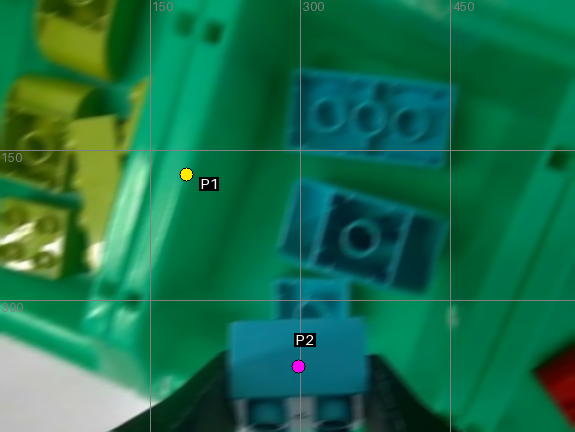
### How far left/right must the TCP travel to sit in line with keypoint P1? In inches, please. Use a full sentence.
The lateral shift required before the jaws line up with keypoint P1 is 1.5 in to the left.

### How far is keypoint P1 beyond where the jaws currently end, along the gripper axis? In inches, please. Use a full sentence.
The forward offset of keypoint P1 from the gripper's fingertips along the approach axis is 2.4 in.

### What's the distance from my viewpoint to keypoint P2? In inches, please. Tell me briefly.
Keypoint P2 lies at roughly 5.2 in from the camera.

